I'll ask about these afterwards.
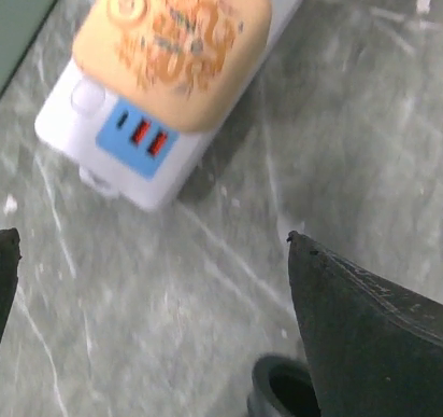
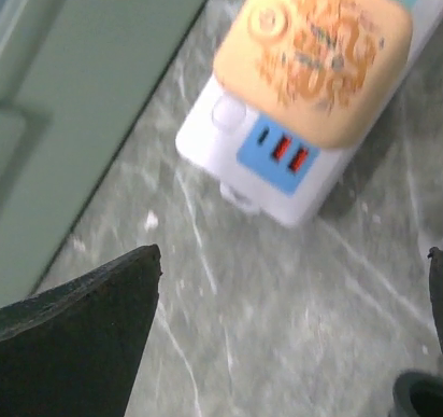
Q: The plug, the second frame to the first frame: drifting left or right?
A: left
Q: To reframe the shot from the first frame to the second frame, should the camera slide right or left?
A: left
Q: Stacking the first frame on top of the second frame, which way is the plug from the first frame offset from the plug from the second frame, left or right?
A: left
